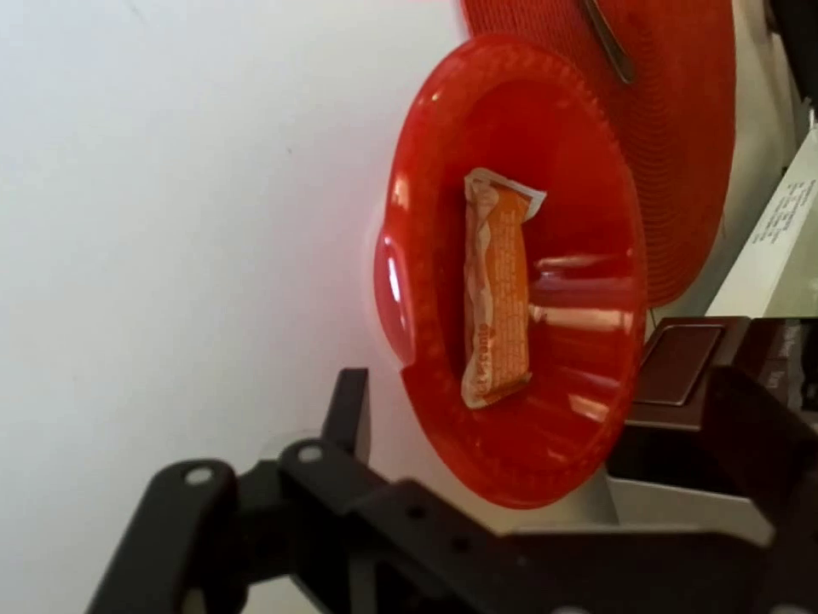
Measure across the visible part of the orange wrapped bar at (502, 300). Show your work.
True span: about 8.5 cm
Edge pixels: (501, 398), (505, 177)
Span in pixels = sqrt((505 - 501)^2 + (398 - 177)^2) = 221 px
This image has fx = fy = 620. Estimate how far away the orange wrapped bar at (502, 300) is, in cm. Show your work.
Depth = focal length * true span / span in pixels = 620 * 8.5 / 221 = 23.8 cm
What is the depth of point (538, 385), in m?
0.24
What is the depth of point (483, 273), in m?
0.23
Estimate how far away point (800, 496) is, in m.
0.09
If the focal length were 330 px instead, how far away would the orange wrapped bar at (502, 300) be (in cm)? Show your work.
Depth = focal length * true span / span in pixels = 330 * 8.5 / 221 = 12.7 cm
